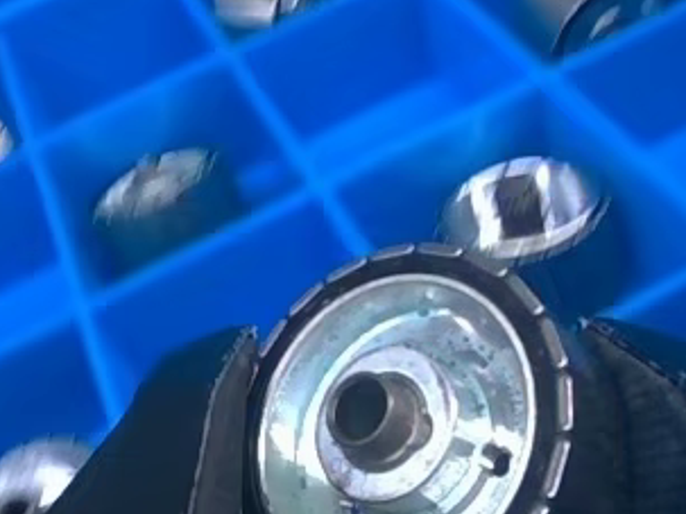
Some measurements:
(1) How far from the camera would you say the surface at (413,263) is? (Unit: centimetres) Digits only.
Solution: 10
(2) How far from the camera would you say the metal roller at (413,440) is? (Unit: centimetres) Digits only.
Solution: 9
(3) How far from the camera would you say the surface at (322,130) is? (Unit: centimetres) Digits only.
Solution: 23
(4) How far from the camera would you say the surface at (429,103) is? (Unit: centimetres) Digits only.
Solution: 23
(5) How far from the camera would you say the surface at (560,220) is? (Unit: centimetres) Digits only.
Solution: 17
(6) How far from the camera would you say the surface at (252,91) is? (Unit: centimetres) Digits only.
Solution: 20
